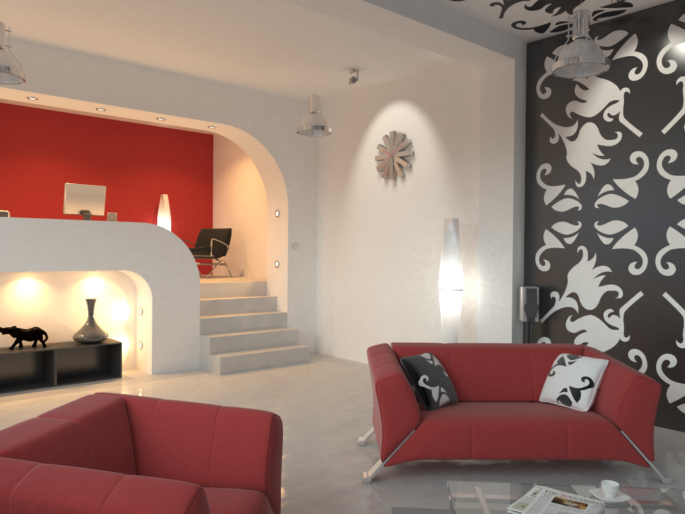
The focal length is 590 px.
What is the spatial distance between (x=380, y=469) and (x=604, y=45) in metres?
4.11

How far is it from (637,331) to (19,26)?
620 cm

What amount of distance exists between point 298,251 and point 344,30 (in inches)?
133

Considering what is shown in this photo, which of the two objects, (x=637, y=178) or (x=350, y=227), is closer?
(x=637, y=178)

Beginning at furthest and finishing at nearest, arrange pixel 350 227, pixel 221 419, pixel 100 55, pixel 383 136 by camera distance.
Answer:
1. pixel 350 227
2. pixel 383 136
3. pixel 100 55
4. pixel 221 419

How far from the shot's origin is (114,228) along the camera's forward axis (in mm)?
6504

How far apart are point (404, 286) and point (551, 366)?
292cm

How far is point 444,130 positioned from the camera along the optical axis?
6.64 metres

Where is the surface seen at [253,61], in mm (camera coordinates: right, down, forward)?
(-979, -2137, 6502)

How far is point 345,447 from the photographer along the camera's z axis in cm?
433

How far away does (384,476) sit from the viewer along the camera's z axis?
12.4ft

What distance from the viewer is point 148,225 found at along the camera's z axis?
6.76m

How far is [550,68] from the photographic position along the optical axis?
567 centimetres

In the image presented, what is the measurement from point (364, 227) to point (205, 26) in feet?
10.4

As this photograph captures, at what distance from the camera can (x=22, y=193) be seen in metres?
8.61

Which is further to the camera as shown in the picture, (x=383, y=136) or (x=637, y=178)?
(x=383, y=136)

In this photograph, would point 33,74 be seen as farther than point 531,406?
Yes

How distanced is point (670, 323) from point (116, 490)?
453 centimetres

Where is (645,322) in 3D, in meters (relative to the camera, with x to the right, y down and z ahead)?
(2.55, 0.56, 5.01)

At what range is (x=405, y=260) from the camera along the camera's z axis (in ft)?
23.2

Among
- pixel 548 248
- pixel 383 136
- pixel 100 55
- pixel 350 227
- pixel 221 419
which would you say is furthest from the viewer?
pixel 350 227

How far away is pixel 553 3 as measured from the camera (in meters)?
4.90

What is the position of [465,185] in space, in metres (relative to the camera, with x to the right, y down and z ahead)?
(1.33, -0.77, 6.42)
